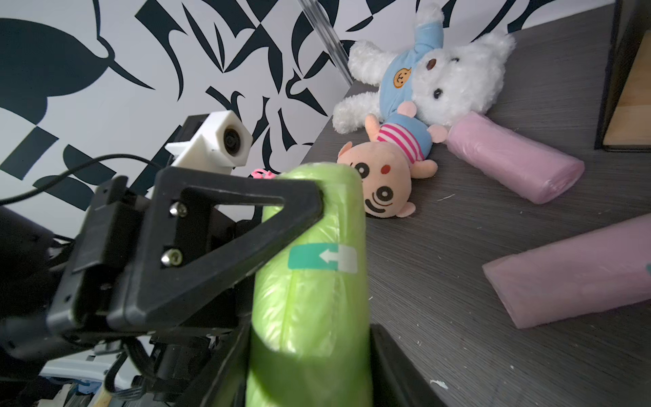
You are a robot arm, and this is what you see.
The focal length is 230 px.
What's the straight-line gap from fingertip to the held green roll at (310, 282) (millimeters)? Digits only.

25

